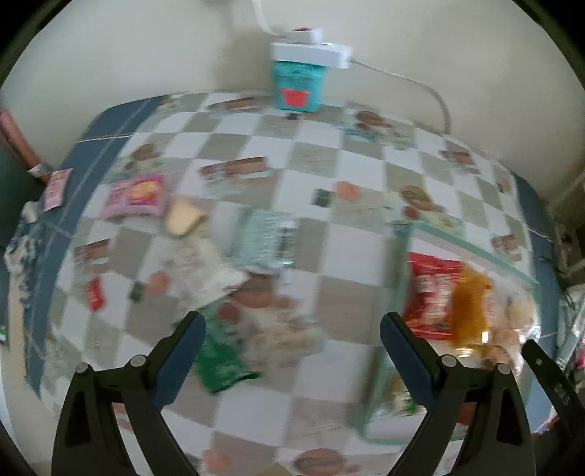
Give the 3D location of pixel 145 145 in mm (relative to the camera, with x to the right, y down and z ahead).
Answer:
(-250, -181, 293)

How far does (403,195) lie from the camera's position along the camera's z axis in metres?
0.262

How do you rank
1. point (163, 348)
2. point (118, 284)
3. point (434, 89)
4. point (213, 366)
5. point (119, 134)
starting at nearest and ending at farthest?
point (163, 348)
point (213, 366)
point (118, 284)
point (434, 89)
point (119, 134)

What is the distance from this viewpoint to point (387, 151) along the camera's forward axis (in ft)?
0.961

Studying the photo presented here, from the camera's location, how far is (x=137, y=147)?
29.2cm

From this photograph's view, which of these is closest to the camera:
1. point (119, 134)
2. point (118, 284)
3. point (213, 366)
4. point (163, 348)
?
point (163, 348)

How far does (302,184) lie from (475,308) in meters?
0.242

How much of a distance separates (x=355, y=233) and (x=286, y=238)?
0.082 m

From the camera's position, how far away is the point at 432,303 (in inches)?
6.66

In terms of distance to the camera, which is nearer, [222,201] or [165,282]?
[165,282]

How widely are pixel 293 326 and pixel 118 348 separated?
20.2 cm

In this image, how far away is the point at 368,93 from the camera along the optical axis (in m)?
0.317

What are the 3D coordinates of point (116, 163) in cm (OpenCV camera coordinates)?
(-30.7, -15.5, 28.0)

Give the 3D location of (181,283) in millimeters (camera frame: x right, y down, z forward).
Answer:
(-115, 33, 213)

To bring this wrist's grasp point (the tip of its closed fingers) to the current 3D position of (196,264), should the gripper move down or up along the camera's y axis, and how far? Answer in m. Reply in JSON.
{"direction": "up", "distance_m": 0.022}

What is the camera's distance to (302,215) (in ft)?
0.805

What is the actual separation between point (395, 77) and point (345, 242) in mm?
316

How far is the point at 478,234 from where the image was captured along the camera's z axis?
0.802 ft

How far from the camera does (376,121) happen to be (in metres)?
0.320

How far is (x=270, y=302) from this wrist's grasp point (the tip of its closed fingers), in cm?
8.3

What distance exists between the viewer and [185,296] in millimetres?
209

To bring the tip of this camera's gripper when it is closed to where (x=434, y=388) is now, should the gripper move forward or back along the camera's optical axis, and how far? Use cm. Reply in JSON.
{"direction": "back", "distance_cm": 7.5}

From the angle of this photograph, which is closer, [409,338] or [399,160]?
[409,338]

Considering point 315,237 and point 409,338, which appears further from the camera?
point 315,237

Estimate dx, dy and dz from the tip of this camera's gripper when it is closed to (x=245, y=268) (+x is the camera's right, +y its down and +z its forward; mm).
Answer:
(-43, -19, 78)

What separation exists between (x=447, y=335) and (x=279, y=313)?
0.179 m

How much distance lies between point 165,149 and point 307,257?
0.915 ft
